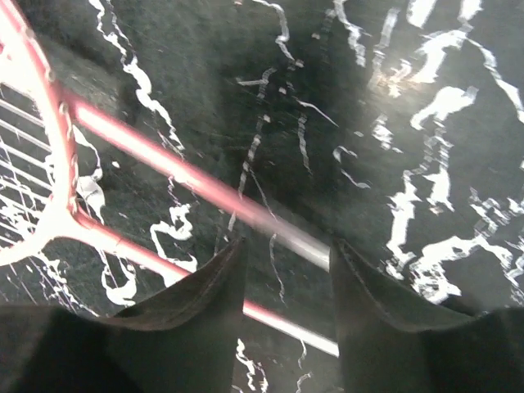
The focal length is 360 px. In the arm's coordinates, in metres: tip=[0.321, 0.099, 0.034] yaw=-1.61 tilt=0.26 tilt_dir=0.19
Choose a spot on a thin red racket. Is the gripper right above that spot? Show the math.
Thin red racket: at (12, 172)
Spot straight below the gripper: (291, 216)
Gap right in the image ~ -0.126 m
Gap up in the image ~ 0.021 m
Image right, in the arm's axes = (cos(yaw), sin(yaw)) = (cos(-1.61), sin(-1.61)) = (-0.039, -0.999)
Image up, in the arm's axes = (-sin(yaw), cos(yaw)) = (0.999, -0.039)
Move = gap right * image right + gap up * image up = -0.126 * (-0.039, -0.999) + 0.021 * (0.999, -0.039) = (0.026, 0.125) m
New position = tip + move = (0.321, 0.099) + (0.026, 0.125) = (0.347, 0.224) m
Length of the move = sqrt(0.026**2 + 0.125**2) = 0.128 m
Lined up (within 0.02 m)? 0.128 >= 0.02, so no
